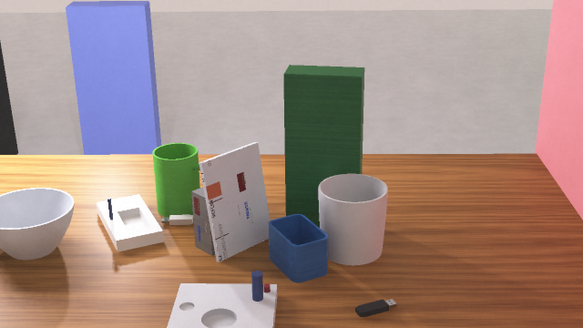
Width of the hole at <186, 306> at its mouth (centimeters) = 2 cm
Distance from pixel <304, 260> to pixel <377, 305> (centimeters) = 12 cm
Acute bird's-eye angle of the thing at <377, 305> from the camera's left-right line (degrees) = 23 deg
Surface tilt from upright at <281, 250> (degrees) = 0 deg
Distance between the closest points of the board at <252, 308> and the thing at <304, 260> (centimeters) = 4 cm
